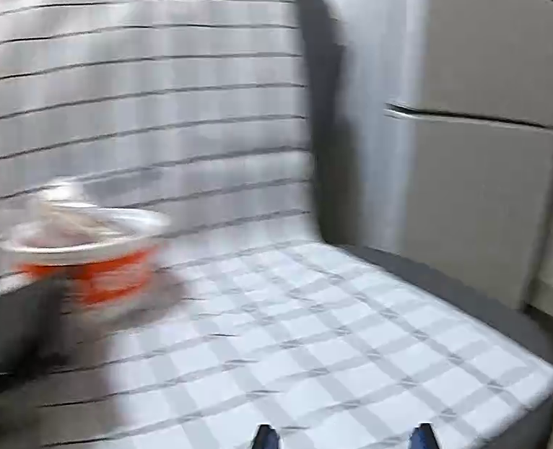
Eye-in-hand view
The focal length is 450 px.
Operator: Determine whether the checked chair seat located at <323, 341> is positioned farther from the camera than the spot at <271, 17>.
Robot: No.
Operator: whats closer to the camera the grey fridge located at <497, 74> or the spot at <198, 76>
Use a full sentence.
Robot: Between the grey fridge located at <497, 74> and the spot at <198, 76>, the one that comes first in depth is the spot at <198, 76>.
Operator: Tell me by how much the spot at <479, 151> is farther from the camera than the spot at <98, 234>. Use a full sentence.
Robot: The spot at <479, 151> is more remote from the camera than the spot at <98, 234> by 13.6 in.
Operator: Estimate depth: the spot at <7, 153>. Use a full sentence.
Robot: The distance from the camera to the spot at <7, 153> is 14.7 in.
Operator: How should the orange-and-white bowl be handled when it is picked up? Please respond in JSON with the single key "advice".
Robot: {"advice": "Grip it gently so as not to crush its sides, and keep it upright so that nothing falls out."}
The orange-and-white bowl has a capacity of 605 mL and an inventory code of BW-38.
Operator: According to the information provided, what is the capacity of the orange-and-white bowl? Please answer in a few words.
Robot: 605 mL
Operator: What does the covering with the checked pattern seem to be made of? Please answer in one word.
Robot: Fabric
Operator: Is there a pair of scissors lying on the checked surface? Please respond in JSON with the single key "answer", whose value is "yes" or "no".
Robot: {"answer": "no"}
